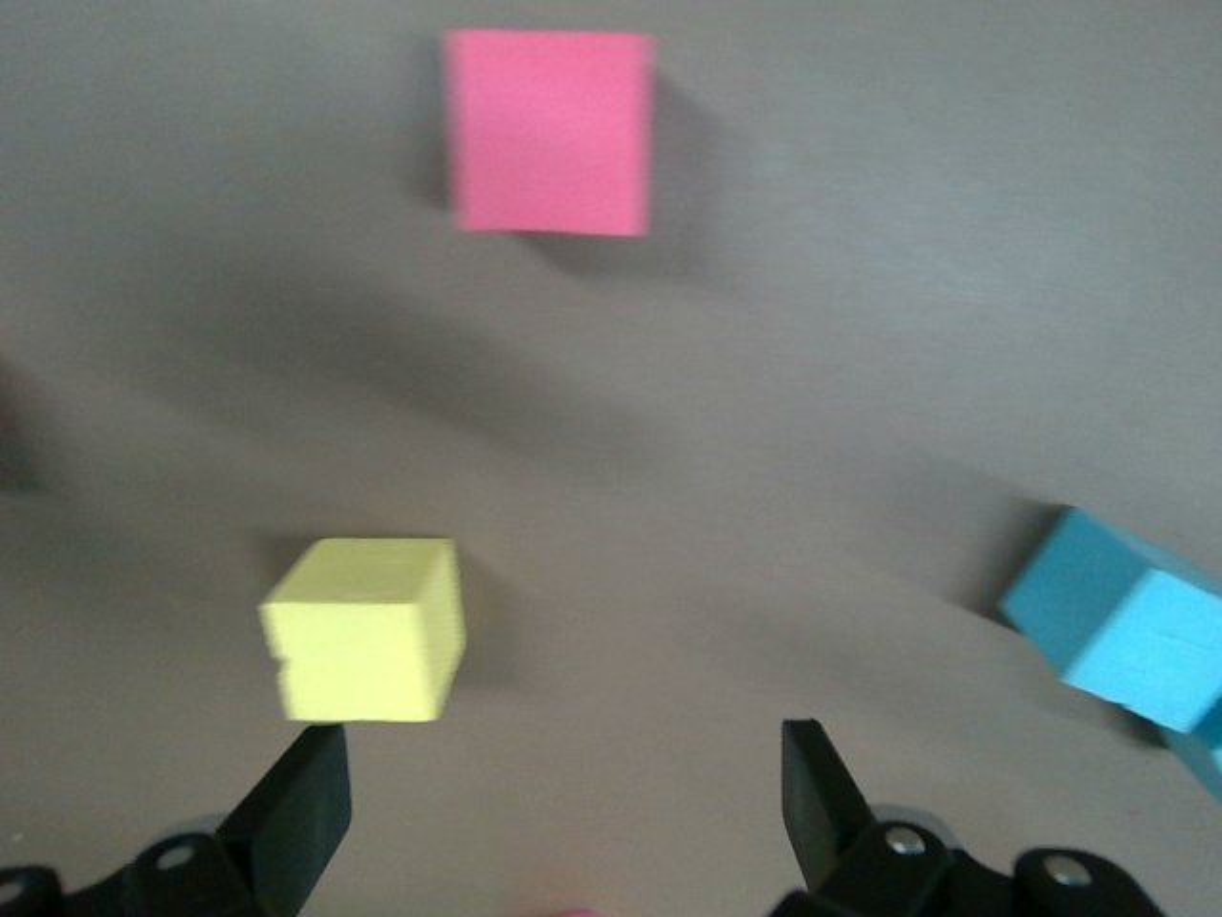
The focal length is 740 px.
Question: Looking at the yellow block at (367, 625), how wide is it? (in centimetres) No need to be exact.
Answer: A gripper closing on the yellow block at (367, 625) needs an opening of about 9 cm.

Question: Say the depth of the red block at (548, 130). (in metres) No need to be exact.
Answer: In camera coordinates, the red block at (548, 130) has a depth of 0.23 m.

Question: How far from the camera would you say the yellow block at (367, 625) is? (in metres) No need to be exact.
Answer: The distance from the camera to the yellow block at (367, 625) is 0.30 m.

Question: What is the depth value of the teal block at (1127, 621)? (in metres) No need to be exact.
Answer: The teal block at (1127, 621) has a depth from the camera of 0.29 m.

